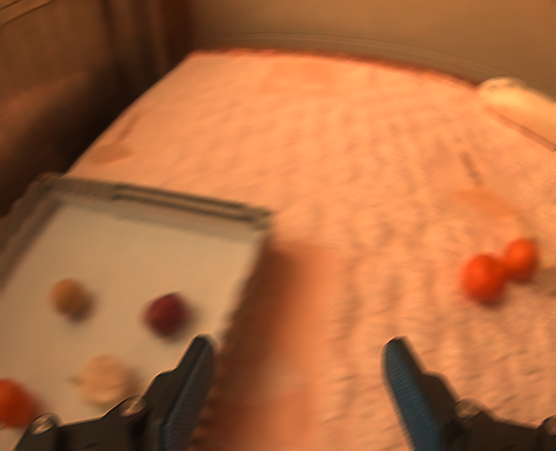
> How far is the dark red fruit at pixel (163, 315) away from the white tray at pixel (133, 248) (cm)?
~7.8 cm
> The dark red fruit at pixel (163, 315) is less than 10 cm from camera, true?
No
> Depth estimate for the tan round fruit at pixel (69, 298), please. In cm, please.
It's about 17.8 cm away.
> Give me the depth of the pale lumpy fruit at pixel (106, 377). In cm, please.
It's 14.5 cm away.
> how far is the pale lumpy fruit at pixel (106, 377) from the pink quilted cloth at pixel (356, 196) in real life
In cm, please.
About 22.3 cm apart.
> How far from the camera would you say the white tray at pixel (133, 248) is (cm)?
Looks like 22.7 cm.
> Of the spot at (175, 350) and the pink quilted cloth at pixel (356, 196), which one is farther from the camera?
The farther one is the pink quilted cloth at pixel (356, 196).
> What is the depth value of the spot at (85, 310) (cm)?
Around 19.1 cm.
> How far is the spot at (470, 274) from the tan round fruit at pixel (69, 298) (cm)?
Close to 26.5 cm.
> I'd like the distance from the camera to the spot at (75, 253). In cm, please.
The spot at (75, 253) sits about 22.5 cm away.
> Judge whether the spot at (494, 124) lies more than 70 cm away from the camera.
No
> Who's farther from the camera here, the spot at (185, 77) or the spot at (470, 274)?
The spot at (185, 77) is the more distant one.
